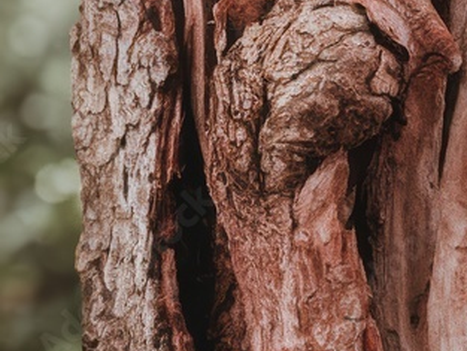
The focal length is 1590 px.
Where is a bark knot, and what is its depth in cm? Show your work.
Pixel: (299, 96)
Edges: (215, 176), (370, 24)
Apparent size = √((370 - 215)² + (176 - 24)²) = 217 px
Real size ≈ 12.0 cm
Depth = focal length · real size / apparent size = 1590 · 12.0 / 217 = 87.9 cm
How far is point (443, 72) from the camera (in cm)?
91.8
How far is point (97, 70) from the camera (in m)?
0.98
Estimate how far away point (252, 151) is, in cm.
88.6
